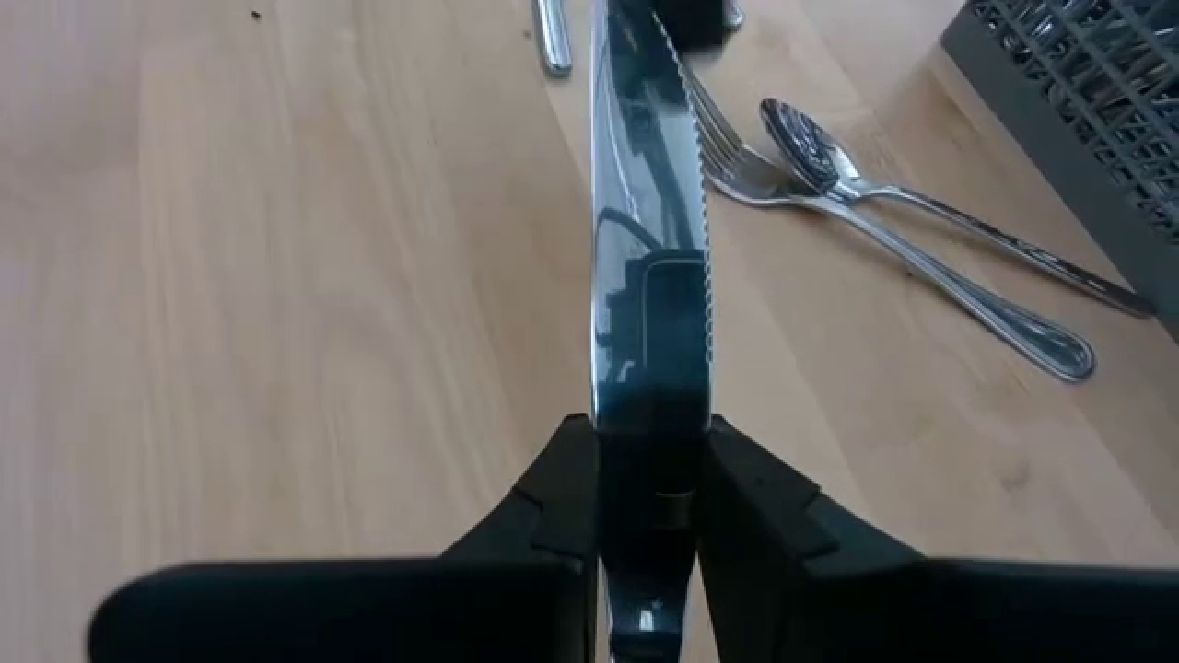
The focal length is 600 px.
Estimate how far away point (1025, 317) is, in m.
0.212
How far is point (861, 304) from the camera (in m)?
0.206
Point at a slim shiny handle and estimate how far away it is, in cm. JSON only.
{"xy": [555, 67], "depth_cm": 23.5}
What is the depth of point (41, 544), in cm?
13.7
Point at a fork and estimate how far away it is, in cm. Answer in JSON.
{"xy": [743, 174], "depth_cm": 22.4}
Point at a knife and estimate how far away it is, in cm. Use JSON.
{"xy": [653, 297], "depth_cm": 8.5}
